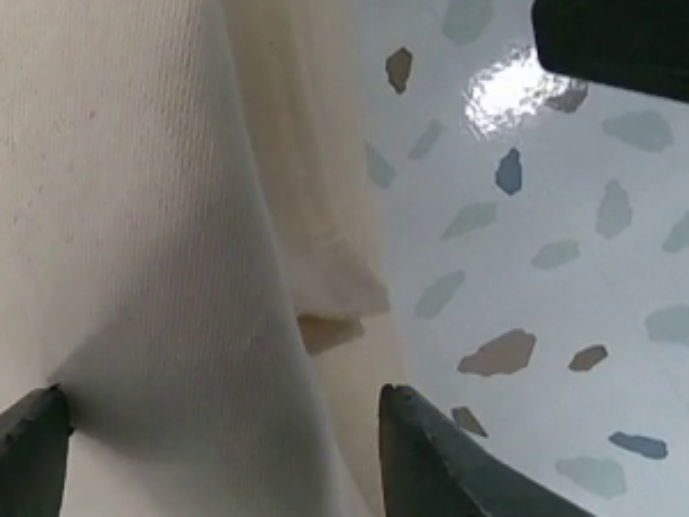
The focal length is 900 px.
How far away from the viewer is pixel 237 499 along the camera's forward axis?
0.143 m

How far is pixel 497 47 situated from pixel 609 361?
3.48 inches

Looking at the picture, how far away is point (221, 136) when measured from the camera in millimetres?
122

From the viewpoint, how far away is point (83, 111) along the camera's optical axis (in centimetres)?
12.1

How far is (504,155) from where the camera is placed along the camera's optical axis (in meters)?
0.216

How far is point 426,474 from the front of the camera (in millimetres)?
111

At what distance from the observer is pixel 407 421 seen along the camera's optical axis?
12.8 centimetres

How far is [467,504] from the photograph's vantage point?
96mm

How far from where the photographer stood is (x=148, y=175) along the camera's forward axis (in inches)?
4.79

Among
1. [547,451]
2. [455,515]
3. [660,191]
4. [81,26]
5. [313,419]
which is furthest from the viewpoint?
[547,451]

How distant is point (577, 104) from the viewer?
8.28 inches

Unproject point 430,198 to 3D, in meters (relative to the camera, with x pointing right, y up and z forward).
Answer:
(0.021, 0.015, 0.221)

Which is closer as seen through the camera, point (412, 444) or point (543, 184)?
point (412, 444)

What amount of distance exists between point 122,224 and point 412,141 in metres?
0.104

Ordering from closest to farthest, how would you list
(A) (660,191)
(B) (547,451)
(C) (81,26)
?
(C) (81,26), (A) (660,191), (B) (547,451)

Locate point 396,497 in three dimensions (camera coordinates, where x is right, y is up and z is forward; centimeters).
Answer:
(0.7, -3.5, 13.2)

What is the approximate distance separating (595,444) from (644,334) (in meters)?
0.035

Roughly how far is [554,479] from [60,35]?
0.623 feet

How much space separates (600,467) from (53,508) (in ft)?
0.543

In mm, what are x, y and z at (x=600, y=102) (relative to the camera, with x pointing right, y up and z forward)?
(58, 36, 210)

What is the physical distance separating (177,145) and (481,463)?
57 mm

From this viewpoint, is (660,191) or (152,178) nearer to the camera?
(152,178)

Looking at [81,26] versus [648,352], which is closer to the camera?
[81,26]
